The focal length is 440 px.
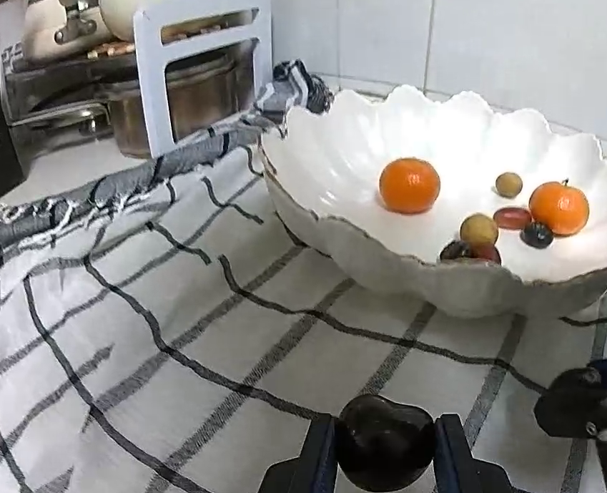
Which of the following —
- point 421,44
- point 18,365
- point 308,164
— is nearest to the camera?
point 18,365

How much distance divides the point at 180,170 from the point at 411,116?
0.715 feet

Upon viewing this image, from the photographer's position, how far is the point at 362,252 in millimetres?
199

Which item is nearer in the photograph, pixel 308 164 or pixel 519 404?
pixel 519 404

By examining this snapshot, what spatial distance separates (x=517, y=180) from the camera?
331 mm

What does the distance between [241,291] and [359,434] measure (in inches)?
6.88

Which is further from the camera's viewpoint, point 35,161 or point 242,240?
point 35,161

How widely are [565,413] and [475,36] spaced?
368 millimetres

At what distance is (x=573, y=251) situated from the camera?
27.1 cm

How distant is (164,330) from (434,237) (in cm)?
18.6

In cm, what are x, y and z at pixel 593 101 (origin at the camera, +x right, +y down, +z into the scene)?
(26.0, -14.9, 33.3)

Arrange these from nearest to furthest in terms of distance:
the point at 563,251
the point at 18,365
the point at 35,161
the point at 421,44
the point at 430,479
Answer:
the point at 430,479 → the point at 18,365 → the point at 563,251 → the point at 421,44 → the point at 35,161

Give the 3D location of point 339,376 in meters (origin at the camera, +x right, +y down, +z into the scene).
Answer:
(0.017, 0.064, 0.211)

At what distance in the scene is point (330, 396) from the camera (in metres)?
0.20

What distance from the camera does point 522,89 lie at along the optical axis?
14.66 inches

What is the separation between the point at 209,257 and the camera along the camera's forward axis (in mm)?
302

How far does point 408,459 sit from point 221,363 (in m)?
0.14

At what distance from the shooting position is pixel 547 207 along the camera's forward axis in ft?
0.92

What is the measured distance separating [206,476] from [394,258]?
0.417 ft

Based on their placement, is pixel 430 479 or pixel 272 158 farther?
pixel 272 158

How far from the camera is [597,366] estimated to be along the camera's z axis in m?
0.15

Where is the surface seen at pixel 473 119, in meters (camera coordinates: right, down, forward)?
(0.153, -0.124, 0.379)

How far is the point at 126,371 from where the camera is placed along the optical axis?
21.4 cm
